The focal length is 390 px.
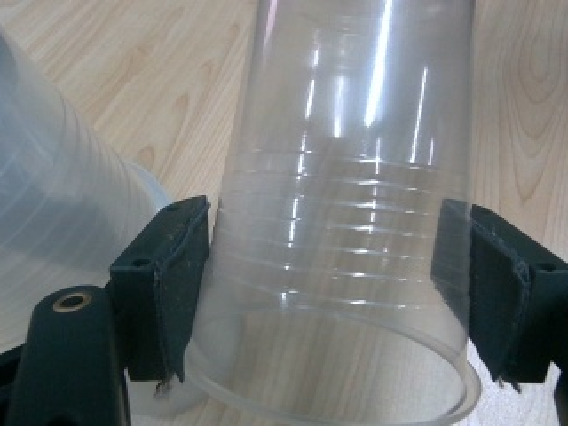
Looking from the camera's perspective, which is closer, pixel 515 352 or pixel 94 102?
pixel 515 352

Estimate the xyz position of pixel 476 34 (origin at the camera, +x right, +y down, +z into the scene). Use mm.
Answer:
(139, -129, 276)

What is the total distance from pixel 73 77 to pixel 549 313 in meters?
0.336

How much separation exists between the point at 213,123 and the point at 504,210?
0.181 metres

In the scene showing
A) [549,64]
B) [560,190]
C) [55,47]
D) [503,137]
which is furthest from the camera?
[55,47]

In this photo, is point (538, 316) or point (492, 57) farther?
point (492, 57)

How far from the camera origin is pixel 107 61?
0.304 meters

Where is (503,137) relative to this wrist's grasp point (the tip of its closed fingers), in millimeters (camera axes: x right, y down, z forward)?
(119, -52, 113)

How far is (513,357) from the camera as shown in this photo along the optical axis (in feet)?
0.219

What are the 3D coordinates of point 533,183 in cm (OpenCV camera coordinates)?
(13.7, -1.6, 20.8)

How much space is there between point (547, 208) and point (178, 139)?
0.219 metres

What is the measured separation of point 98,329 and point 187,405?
126 mm

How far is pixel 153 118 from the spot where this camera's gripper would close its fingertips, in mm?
195

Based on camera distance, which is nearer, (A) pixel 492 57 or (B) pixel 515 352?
(B) pixel 515 352

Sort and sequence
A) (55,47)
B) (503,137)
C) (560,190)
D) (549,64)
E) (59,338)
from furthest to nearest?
(55,47), (549,64), (503,137), (560,190), (59,338)

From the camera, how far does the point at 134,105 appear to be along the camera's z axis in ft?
0.898

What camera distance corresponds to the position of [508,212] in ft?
0.660

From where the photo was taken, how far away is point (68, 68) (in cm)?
30.4

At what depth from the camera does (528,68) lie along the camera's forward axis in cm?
25.3

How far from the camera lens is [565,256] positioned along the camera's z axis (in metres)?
0.186

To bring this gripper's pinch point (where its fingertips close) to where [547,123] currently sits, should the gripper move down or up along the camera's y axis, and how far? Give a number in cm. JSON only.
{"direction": "up", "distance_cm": 6.2}

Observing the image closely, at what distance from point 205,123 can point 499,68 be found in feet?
0.659

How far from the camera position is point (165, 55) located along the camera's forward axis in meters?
0.299

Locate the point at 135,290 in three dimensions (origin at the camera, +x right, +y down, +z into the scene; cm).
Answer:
(-2.6, 1.3, 6.7)

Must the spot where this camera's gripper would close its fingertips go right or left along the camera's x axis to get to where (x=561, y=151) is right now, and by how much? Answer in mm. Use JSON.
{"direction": "right", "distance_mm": 148}

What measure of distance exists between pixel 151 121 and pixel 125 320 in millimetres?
220

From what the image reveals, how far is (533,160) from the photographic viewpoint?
8.50 inches
